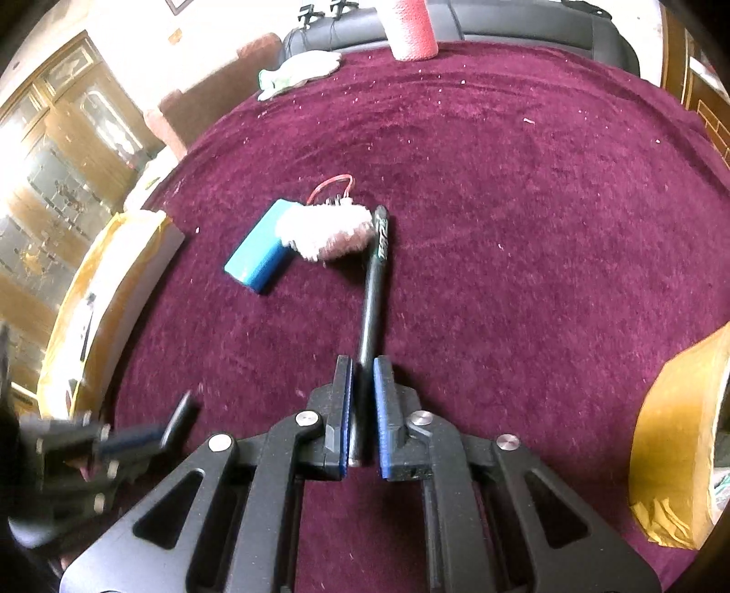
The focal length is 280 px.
(1) Q: distance between the slim black pen at pixel [375, 283] and the blue battery pack at pixel [258, 262], in centimetres? Tell me briefly.
Solution: Around 7.6 centimetres, point to point.
(2) Estimate how far from the lens the surface at [589, 327] is. (Unit: centimetres) Answer in a sentence.
Solution: It's roughly 10.3 centimetres from the lens.
(3) Is the slim black pen at pixel [375, 283] set back farther from the camera than the blue battery pack at pixel [258, 262]?
Solution: no
(4) In this picture, how far from the camera is the surface at [194, 124], in centimetres? Tell me briefly.
Solution: Looks like 100.2 centimetres.
(5) For my depth test, please say which of the surface at [201, 335] and the surface at [531, 362] is the farther object. Answer in a sentence.
Solution: That's the surface at [201, 335].
(6) I'm trying to figure out if the surface at [374, 423] or the surface at [134, 356] is closer to the camera. Which? Tell me briefly.
Solution: The surface at [374, 423], by the look of it.
(7) How far away from the viewer does the surface at [129, 282] sit, in centimetres? Answer in a sentence.
Solution: I'd say 19.3 centimetres.
